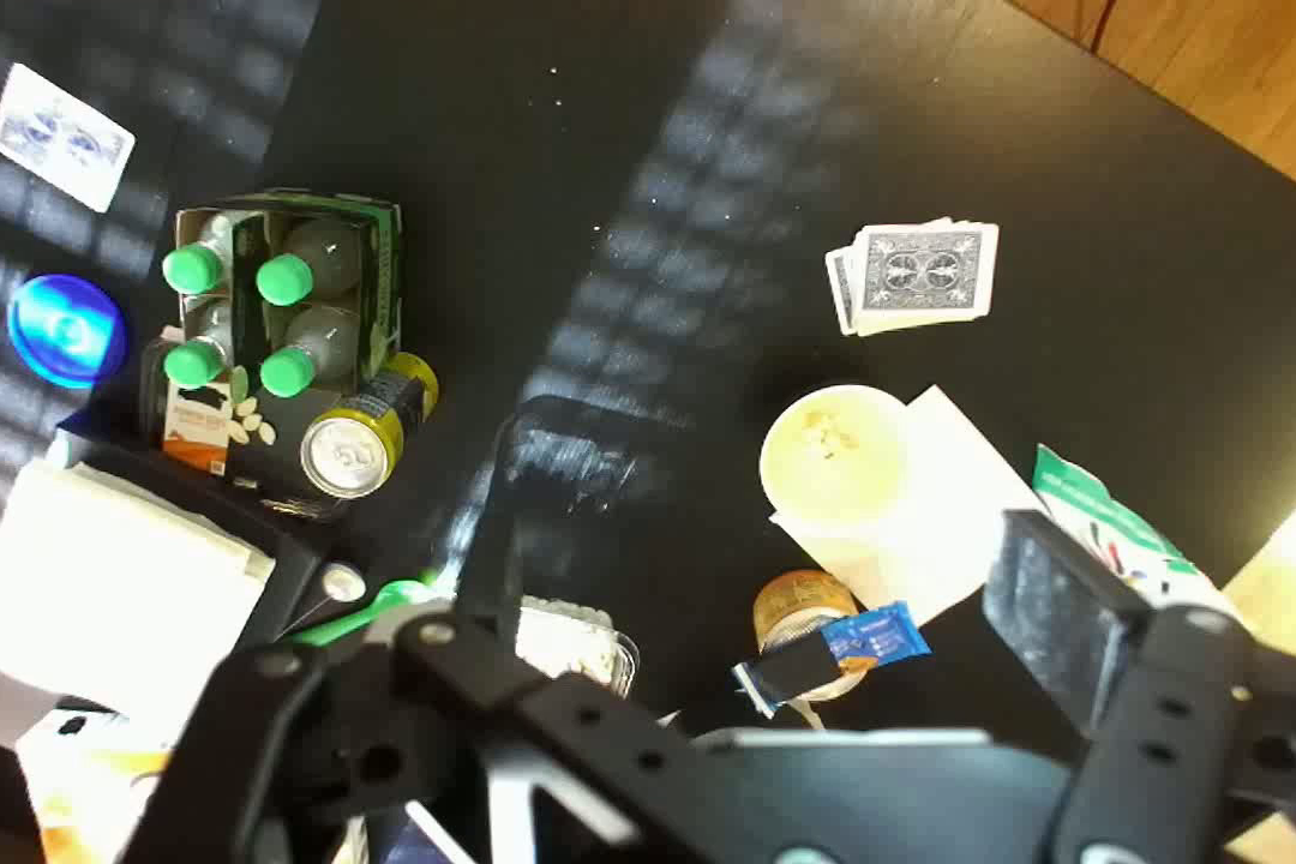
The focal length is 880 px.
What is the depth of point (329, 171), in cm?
63.0
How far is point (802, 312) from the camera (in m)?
0.646
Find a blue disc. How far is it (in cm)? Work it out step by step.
Location: (66, 330)
Endpoints: (7, 332), (126, 332)
Apparent span = 126 - 7 = 119 px
Real span: about 9.3 cm
Depth = focal length * real span / apparent span = 880 * 9.3 / 119 = 68.8 cm
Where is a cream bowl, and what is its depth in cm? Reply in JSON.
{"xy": [834, 449], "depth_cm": 67.1}
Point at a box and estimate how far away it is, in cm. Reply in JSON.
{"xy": [387, 270], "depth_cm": 60.9}
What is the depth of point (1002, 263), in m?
0.624
